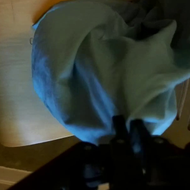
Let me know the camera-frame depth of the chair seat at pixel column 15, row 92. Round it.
about 54 centimetres
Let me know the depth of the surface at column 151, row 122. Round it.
about 16 centimetres
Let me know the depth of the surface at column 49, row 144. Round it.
about 113 centimetres
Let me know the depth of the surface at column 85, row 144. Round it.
about 12 centimetres
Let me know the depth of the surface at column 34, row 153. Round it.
about 114 centimetres
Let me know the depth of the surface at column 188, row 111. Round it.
about 45 centimetres
